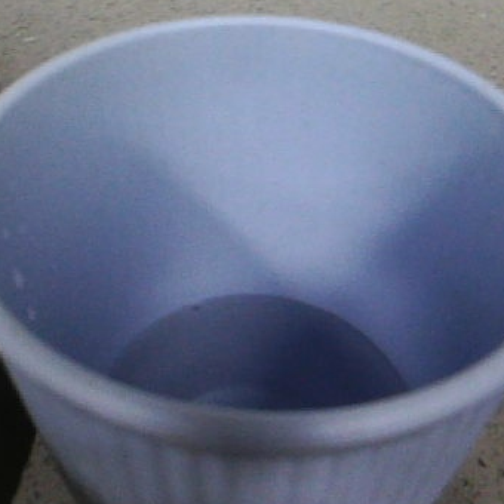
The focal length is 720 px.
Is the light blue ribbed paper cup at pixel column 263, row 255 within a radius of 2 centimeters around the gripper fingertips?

No.

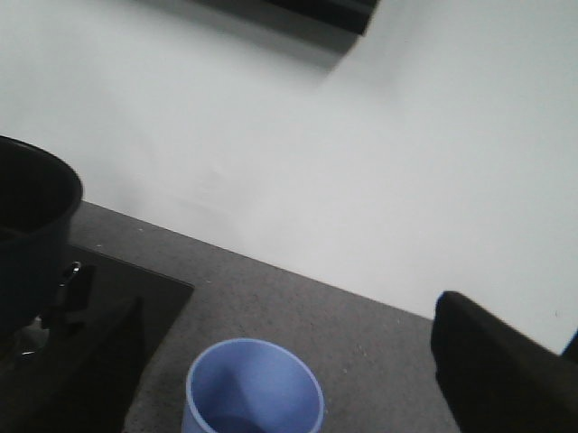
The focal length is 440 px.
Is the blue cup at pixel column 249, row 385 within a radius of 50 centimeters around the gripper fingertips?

Yes.

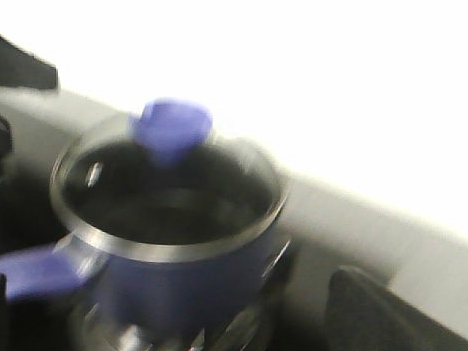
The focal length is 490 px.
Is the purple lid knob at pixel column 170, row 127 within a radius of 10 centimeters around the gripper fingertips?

No.

